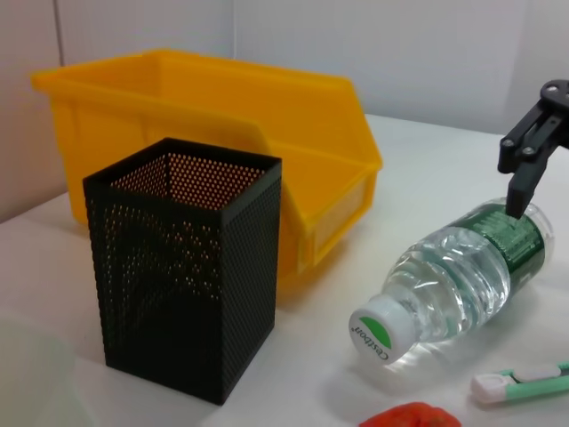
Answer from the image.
distance camera the point at x=473, y=229
Options: 12.9 inches | 2.1 inches | 3.8 inches | 7.0 inches
-> 12.9 inches
So how far away from us is the point at x=36, y=244 in this picture?
Options: 32.1 inches | 15.9 inches
-> 15.9 inches
The point at x=559, y=340 and the point at x=32, y=139: which one is nearer to the camera?
Options: the point at x=32, y=139 | the point at x=559, y=340
-> the point at x=559, y=340
How far away from the viewer does the point at x=323, y=301 sit?
Options: 4.5 inches | 24.7 inches | 14.0 inches | 7.9 inches
-> 14.0 inches
What is the Euclidean distance between the point at x=404, y=89 and the point at x=559, y=340?
Options: 35.1 inches | 60.4 inches | 103.7 inches | 20.4 inches
-> 20.4 inches
